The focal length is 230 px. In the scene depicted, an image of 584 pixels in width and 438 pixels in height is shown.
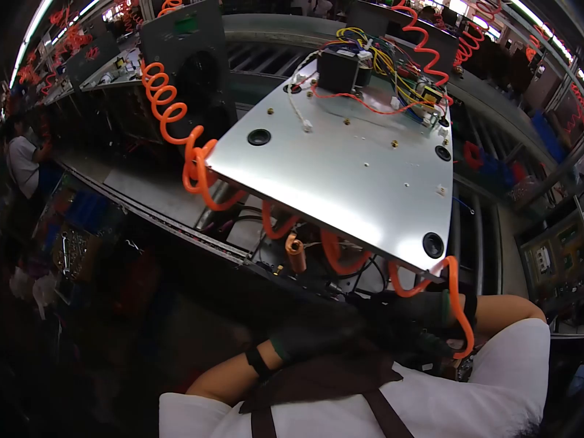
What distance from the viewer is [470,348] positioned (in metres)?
0.158

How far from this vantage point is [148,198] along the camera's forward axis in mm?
724

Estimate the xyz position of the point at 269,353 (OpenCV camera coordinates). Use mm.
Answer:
(-38, 226, 329)

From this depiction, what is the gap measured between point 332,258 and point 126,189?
87.5 centimetres

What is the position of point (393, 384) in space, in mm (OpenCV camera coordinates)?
(121, 201, 195)

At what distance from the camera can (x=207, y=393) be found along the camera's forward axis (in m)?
0.262

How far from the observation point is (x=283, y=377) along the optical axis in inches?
10.31

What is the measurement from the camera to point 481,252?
679mm

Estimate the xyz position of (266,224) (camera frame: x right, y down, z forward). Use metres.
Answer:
(-0.027, 0.006, 0.233)

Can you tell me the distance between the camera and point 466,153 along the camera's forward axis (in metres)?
0.807

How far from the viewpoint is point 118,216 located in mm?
662

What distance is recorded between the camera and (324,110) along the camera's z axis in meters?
0.295

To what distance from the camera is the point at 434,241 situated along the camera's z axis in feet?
0.688
